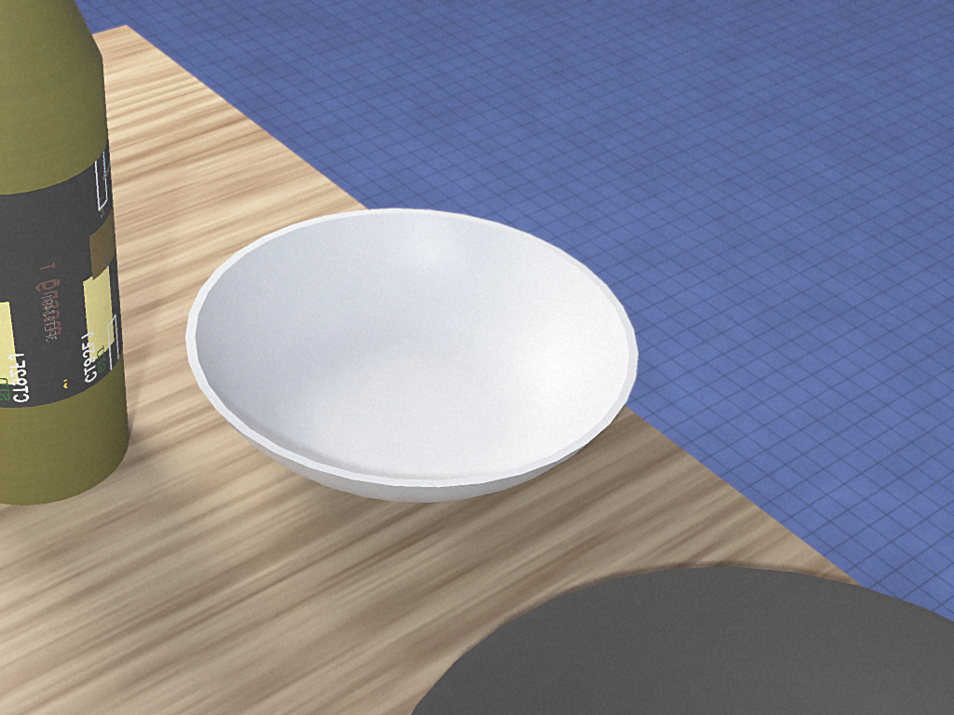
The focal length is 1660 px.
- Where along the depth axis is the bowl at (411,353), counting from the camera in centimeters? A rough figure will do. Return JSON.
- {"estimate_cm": 59}
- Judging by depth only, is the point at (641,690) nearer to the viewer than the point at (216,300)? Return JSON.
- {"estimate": true}
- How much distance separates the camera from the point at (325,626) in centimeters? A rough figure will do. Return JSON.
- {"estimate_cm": 49}
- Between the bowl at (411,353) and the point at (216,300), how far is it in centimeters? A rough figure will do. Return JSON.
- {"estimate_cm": 7}
